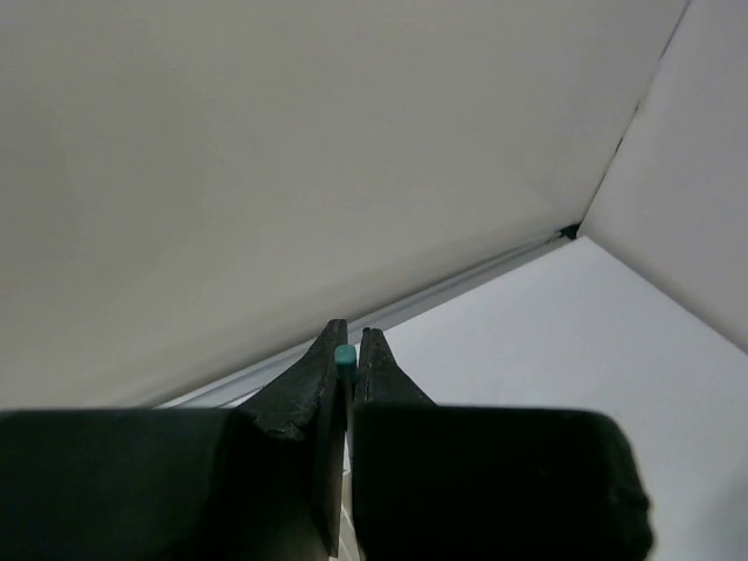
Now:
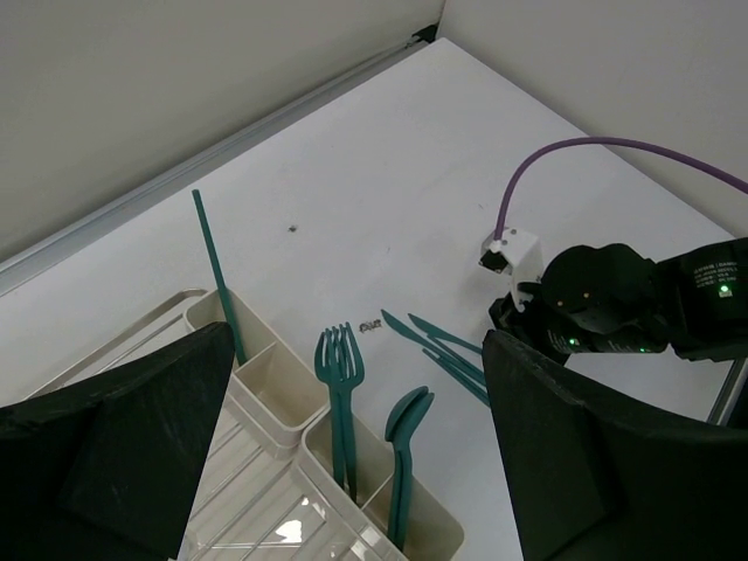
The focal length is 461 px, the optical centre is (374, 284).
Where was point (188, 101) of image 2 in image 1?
[357, 282]
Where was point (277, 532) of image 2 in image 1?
out of view
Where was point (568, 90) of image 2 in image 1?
[716, 302]
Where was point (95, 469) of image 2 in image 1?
on the gripper
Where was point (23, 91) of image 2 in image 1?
[246, 276]
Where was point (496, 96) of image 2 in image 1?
[635, 298]
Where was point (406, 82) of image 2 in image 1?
[545, 276]
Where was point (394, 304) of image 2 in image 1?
hidden
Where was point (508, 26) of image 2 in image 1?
[652, 236]
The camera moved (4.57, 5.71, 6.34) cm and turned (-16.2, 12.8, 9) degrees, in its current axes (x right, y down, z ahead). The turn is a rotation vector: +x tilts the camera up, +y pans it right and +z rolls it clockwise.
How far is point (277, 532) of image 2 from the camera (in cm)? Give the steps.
Match in image 1: out of view, so can't triangulate
Depth by eye ~ 42.6 cm
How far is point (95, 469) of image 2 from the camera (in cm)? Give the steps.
Match in image 1: it moves with the camera, so can't triangulate
Depth by eye ~ 7.8 cm
